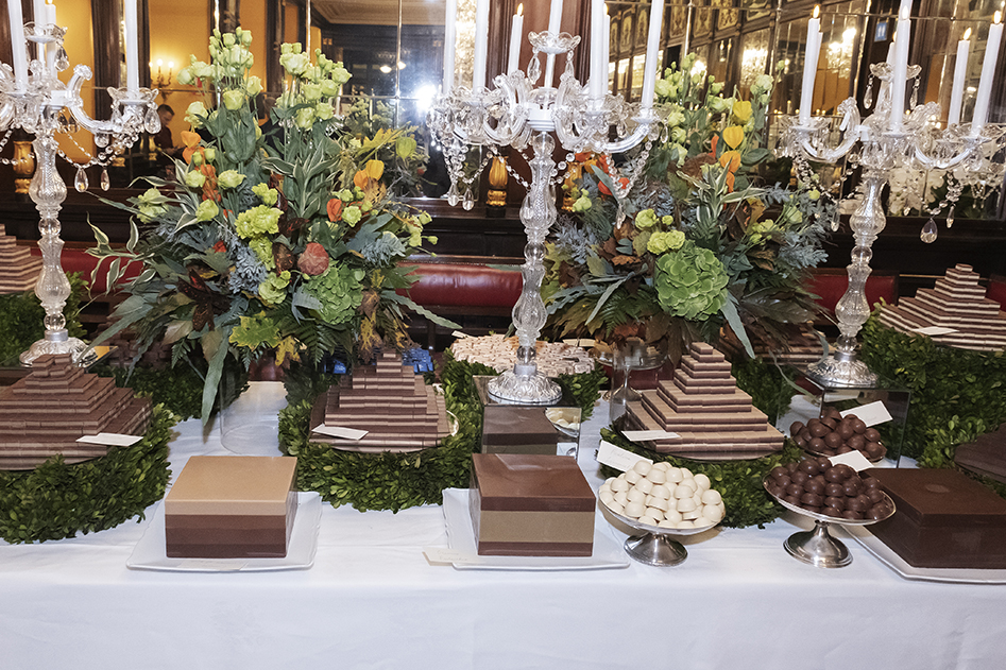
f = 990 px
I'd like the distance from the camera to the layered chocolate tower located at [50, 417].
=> about 69 in
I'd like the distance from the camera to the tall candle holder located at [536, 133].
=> about 77 in
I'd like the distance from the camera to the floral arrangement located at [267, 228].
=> about 74 in
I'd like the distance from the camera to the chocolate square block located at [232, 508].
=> about 64 in
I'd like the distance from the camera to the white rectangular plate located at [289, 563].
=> about 65 in
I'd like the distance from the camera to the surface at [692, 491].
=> about 67 in
